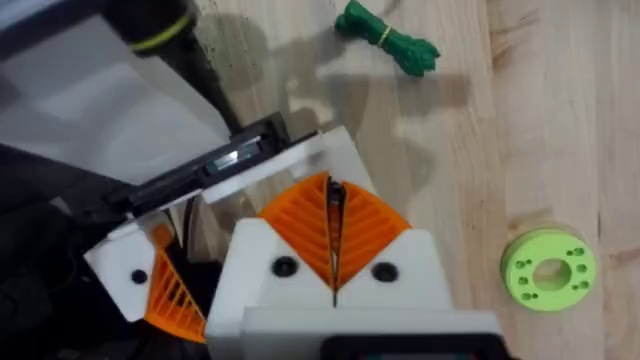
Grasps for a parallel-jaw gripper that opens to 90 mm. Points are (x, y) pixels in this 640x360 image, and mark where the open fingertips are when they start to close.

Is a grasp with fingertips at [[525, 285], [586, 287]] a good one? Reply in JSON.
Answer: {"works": false, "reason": "finger_hits_object"}

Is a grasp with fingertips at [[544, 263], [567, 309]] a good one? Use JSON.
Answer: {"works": true}

